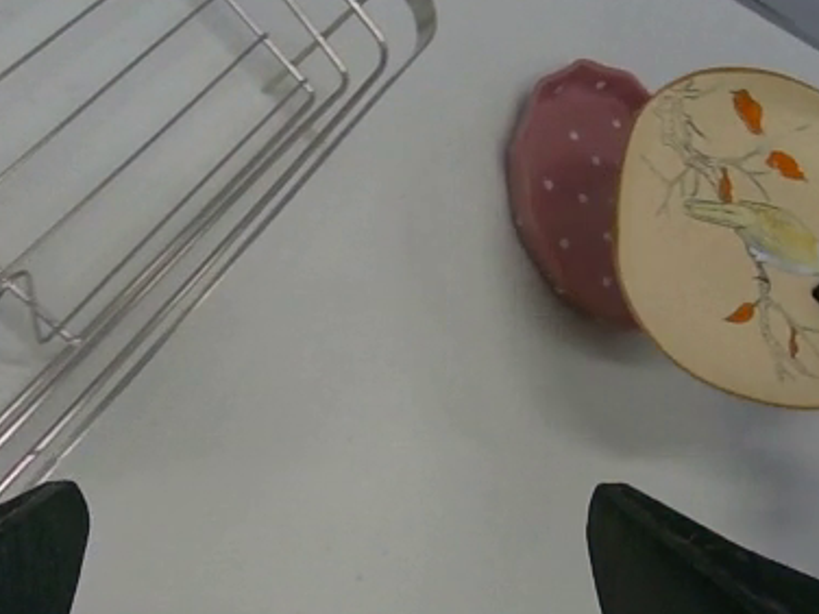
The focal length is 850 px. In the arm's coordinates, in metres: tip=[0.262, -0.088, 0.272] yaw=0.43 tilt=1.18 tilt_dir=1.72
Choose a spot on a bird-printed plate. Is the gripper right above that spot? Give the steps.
Bird-printed plate: pixel (761, 194)
Going straight down, the gripper lands at: (17, 542)
Error right in the image: about 0.367 m
Error up in the image: about 0.207 m
Image right, in the arm's axes = (cos(yaw), sin(yaw)) = (cos(0.43), sin(0.43)) = (0.909, 0.417)
Image up, in the arm's axes = (-sin(yaw), cos(yaw)) = (-0.417, 0.909)
Move = error right * image right + error up * image up = 0.367 * (0.909, 0.417) + 0.207 * (-0.417, 0.909) = (0.247, 0.341) m
Goal = tip + move = (0.262, -0.088) + (0.247, 0.341) = (0.509, 0.253) m
Length of the move = sqrt(0.247^2 + 0.341^2) = 0.421 m
Lined up (within 0.02 m)? 0.421 >= 0.02, so no
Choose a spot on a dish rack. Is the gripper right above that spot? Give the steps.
Dish rack: pixel (107, 64)
Going straight down, the gripper lands at: (17, 542)
Error right in the image: about 0.019 m
Error up in the image: about 0.229 m
Image right, in the arm's axes = (cos(yaw), sin(yaw)) = (cos(0.43), sin(0.43)) = (0.909, 0.417)
Image up, in the arm's axes = (-sin(yaw), cos(yaw)) = (-0.417, 0.909)
Move = error right * image right + error up * image up = 0.019 * (0.909, 0.417) + 0.229 * (-0.417, 0.909) = (-0.078, 0.216) m
Goal = tip + move = (0.262, -0.088) + (-0.078, 0.216) = (0.184, 0.128) m
Length of the move = sqrt((-0.078)^2 + 0.216^2) = 0.230 m
Lined up (within 0.02 m)? 0.230 >= 0.02, so no
